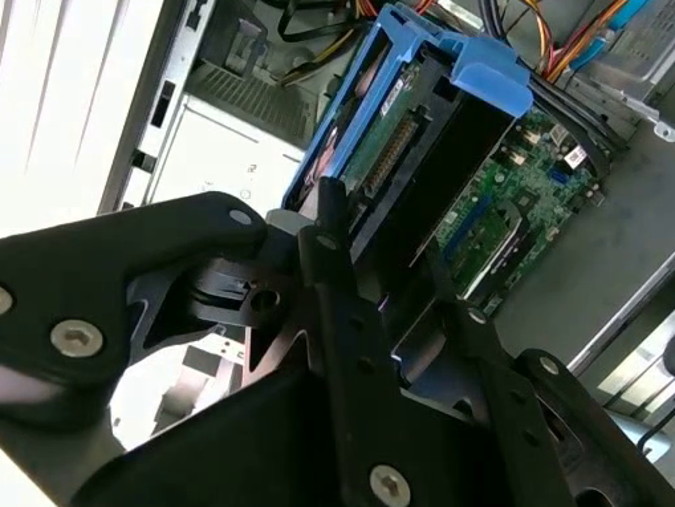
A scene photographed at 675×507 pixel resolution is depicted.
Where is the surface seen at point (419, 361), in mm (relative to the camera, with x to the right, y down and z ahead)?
(19, 26, 124)

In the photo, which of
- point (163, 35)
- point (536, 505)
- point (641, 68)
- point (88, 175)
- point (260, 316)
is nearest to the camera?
point (536, 505)

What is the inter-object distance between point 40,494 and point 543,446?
2.87 inches

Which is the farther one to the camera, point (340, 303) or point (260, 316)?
point (260, 316)

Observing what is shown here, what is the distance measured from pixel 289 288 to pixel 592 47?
1.143 feet

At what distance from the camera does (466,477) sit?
0.262 ft

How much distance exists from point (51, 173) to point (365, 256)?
0.438 metres

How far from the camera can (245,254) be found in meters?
0.107

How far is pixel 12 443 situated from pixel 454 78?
106 millimetres

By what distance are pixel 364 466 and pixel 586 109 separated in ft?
1.195

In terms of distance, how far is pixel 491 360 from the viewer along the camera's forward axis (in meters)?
0.110

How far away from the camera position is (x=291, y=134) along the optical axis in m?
0.317

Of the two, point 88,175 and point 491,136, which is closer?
point 491,136

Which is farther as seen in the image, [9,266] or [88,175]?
[88,175]

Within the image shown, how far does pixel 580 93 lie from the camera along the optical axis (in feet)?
1.316

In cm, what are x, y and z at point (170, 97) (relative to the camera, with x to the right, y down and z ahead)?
(-9.0, -8.4, 28.3)

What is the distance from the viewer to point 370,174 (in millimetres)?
146

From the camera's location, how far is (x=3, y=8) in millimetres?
414

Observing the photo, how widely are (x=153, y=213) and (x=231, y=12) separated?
0.210 m

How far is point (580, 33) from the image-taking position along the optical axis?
36.1 centimetres

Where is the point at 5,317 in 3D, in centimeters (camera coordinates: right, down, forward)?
(-4.2, 0.8, 6.6)

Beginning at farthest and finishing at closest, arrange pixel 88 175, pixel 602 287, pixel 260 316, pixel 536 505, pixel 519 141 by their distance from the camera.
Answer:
1. pixel 88 175
2. pixel 519 141
3. pixel 602 287
4. pixel 260 316
5. pixel 536 505

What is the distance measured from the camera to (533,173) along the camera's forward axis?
1.516 ft
